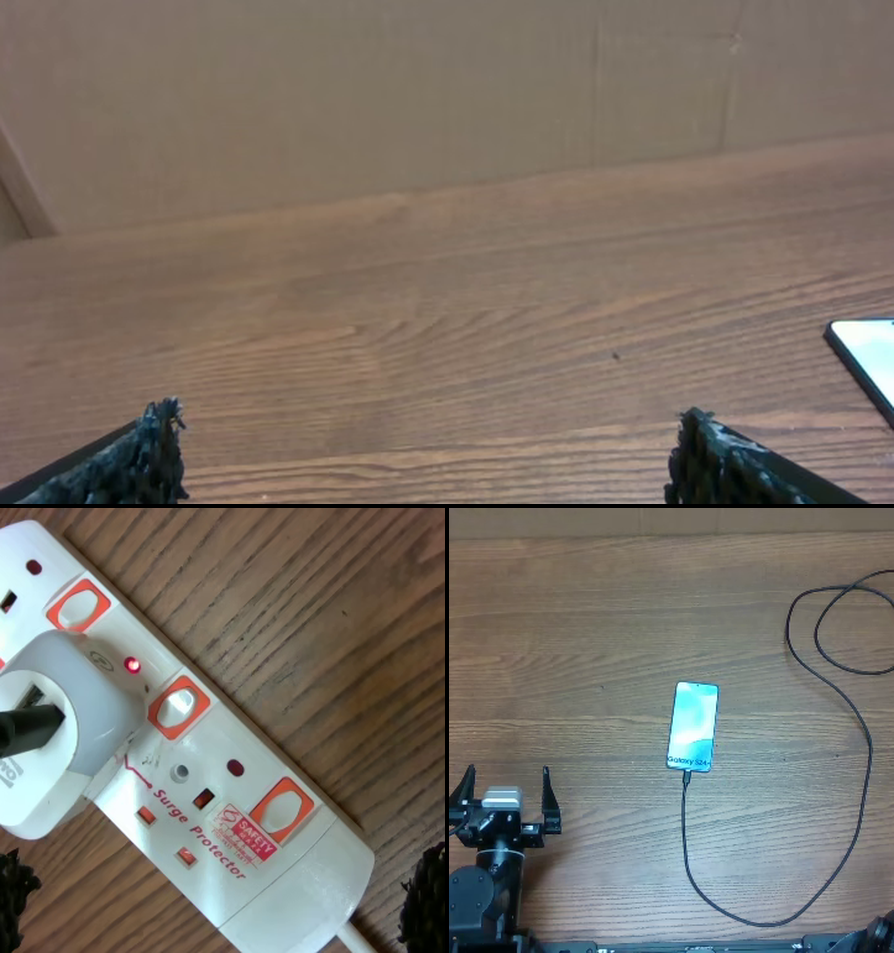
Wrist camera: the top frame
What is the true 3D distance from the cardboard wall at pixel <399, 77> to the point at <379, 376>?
33.7 centimeters

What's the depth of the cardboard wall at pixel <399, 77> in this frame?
55.6 centimeters

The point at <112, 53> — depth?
53.8 centimeters

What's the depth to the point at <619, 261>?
44.0 centimeters

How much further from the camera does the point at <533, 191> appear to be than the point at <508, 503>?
31.3 centimeters

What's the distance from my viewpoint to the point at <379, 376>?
35.4 centimeters

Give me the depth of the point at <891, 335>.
31.8 centimeters

